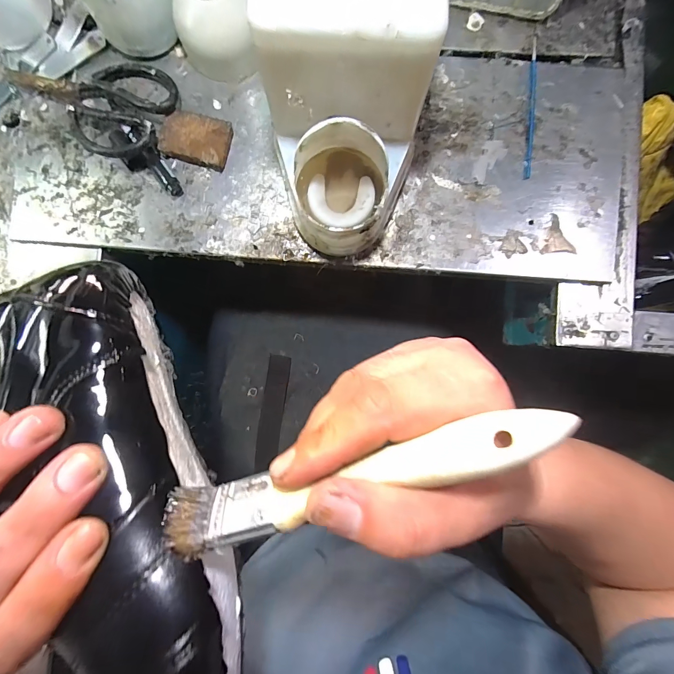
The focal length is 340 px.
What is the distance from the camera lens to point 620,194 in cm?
37.9

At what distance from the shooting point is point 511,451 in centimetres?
11.2

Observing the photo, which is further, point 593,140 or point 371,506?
point 593,140

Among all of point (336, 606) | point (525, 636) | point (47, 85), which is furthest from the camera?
point (47, 85)

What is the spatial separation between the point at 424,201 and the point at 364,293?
0.37 m

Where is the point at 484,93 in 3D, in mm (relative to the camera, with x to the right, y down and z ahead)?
(162, -267, 378)

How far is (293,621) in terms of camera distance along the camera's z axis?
27.3 cm

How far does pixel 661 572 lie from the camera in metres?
0.21

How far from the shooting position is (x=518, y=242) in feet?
1.23

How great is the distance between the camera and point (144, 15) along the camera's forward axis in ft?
1.09

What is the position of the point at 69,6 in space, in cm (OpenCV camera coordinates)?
(-30.3, -37.4, 39.0)

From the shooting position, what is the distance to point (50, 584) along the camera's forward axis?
0.11m

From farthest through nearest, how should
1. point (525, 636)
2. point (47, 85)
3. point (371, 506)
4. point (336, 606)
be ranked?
point (47, 85) > point (336, 606) > point (525, 636) > point (371, 506)

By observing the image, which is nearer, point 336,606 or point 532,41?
point 336,606

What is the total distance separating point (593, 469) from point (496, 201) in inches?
11.26

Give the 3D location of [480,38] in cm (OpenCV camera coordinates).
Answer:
(16.0, -33.3, 38.4)

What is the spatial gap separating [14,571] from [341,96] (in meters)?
0.34

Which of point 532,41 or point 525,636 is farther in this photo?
point 532,41

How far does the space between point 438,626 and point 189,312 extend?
0.57m

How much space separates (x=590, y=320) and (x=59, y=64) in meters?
0.66

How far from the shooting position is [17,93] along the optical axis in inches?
14.94

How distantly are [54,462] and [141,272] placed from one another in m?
0.51

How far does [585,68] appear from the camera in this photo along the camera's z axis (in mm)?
379
